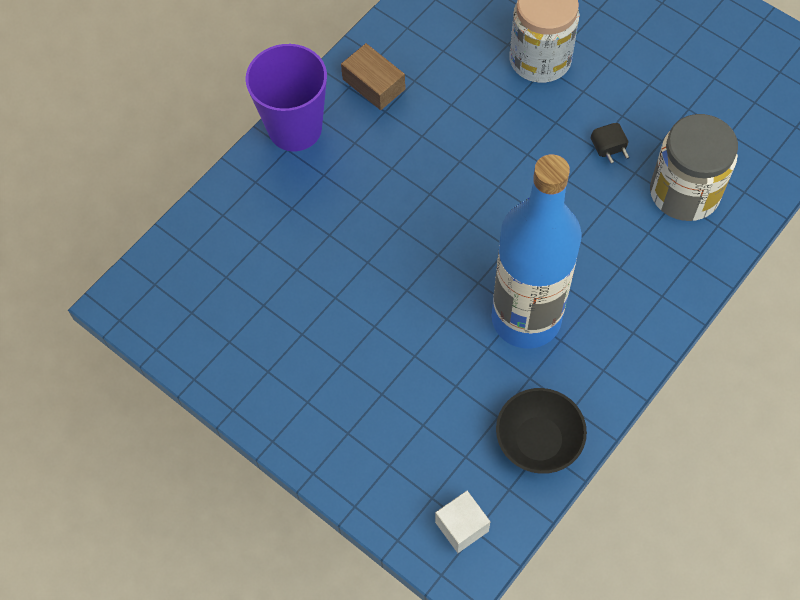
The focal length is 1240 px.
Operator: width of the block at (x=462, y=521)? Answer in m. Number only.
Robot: 0.04
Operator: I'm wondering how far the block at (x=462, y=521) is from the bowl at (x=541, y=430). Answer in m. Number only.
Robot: 0.14
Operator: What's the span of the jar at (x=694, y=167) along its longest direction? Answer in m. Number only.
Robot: 0.12
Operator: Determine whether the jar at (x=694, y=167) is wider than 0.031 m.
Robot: yes
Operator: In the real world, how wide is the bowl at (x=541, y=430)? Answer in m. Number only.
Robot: 0.09
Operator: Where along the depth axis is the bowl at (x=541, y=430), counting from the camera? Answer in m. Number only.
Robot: 1.28
